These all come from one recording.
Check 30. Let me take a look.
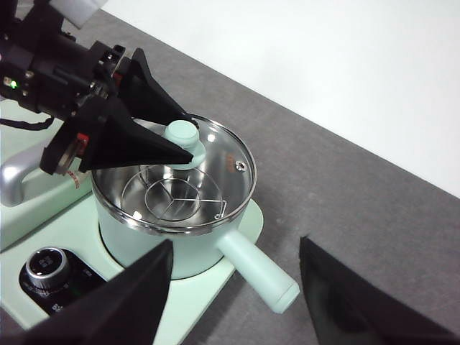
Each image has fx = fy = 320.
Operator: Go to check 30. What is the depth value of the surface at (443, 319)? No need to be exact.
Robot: Looks like 42 centimetres.
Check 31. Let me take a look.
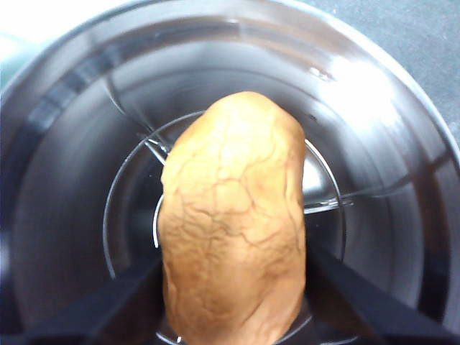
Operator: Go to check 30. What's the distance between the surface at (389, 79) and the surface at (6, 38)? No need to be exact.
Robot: About 56 centimetres.
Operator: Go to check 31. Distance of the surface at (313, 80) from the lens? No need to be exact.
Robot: About 16 centimetres.
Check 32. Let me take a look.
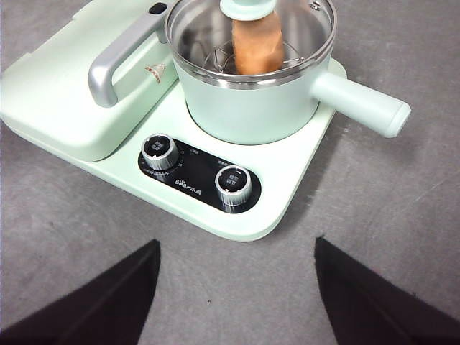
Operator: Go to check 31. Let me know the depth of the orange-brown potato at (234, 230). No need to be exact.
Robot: Roughly 9 centimetres from the viewpoint.
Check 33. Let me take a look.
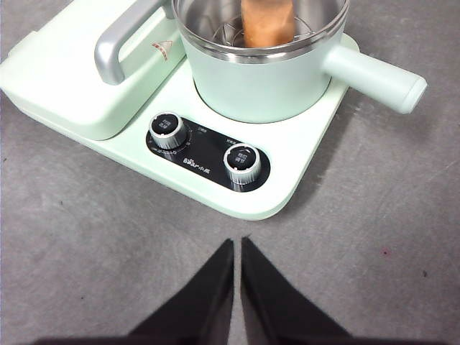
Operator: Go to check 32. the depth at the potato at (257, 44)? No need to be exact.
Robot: It's about 30 centimetres away.
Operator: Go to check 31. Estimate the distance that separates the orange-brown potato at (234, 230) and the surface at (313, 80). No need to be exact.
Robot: Roughly 10 centimetres in a straight line.
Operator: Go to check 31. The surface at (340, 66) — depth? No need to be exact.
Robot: 17 centimetres or so.
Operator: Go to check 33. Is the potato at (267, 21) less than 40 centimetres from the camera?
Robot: Yes.
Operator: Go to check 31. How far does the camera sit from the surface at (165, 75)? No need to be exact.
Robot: Looks like 16 centimetres.
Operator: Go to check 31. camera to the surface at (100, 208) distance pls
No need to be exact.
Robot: 15 centimetres from the camera.
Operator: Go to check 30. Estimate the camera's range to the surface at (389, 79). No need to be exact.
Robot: Approximately 57 centimetres.
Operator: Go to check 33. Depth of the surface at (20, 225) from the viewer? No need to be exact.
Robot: Maybe 36 centimetres.
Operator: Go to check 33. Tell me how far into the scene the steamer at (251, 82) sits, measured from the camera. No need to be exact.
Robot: Estimated at 28 centimetres.
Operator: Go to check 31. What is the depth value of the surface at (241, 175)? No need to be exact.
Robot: It's about 9 centimetres away.
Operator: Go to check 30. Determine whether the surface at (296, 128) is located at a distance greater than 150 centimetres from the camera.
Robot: No.
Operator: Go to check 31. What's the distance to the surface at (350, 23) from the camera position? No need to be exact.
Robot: Depth: 23 centimetres.
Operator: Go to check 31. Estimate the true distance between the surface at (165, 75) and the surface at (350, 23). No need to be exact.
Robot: About 15 centimetres, straight-line.
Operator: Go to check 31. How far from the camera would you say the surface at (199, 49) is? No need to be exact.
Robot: 16 centimetres from the camera.
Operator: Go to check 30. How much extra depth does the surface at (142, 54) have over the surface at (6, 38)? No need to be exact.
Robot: My estimate is 7 centimetres.
